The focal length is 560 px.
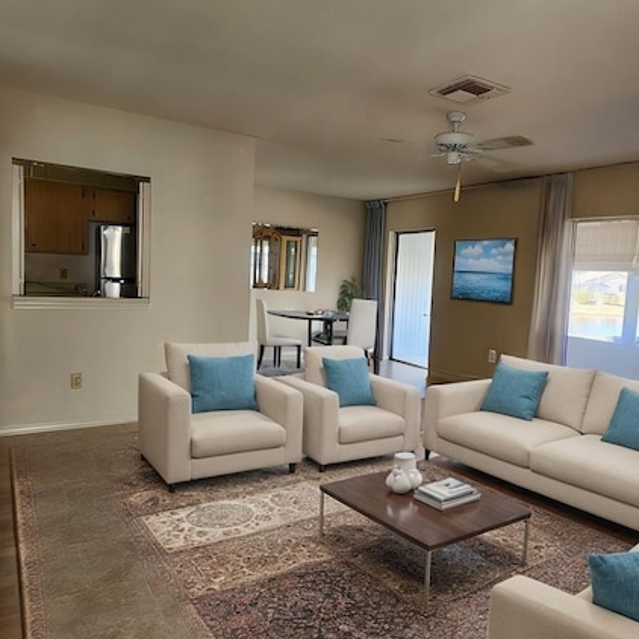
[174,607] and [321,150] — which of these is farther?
[321,150]

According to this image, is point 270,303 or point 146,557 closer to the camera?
point 146,557

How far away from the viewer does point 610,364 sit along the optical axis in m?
5.53

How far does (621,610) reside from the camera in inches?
56.8

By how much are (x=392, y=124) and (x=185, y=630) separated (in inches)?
152

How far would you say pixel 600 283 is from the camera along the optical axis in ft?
18.5

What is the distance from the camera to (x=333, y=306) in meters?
9.23

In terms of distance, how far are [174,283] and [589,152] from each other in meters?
4.02

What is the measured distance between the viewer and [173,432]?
342cm

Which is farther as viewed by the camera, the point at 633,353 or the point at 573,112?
the point at 633,353

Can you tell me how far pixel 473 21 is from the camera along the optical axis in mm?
2683

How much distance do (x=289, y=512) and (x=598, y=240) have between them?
440cm

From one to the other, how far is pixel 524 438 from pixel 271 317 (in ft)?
18.4

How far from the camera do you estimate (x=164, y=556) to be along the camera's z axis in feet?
9.05

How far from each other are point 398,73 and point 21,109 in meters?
2.92

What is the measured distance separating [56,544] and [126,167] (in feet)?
10.2

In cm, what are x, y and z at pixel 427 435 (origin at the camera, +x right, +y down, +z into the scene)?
(82, 87, 414)

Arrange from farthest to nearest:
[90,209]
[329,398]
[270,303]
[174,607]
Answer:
[270,303]
[90,209]
[329,398]
[174,607]

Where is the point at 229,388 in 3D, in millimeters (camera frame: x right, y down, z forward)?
(-611, 479, 3957)

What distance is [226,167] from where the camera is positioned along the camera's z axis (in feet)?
17.3

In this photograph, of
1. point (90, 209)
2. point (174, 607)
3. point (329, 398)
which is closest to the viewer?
point (174, 607)

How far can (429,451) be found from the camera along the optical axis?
14.0 ft

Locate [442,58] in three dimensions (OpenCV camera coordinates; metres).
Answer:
(0.71, -1.50, 3.15)
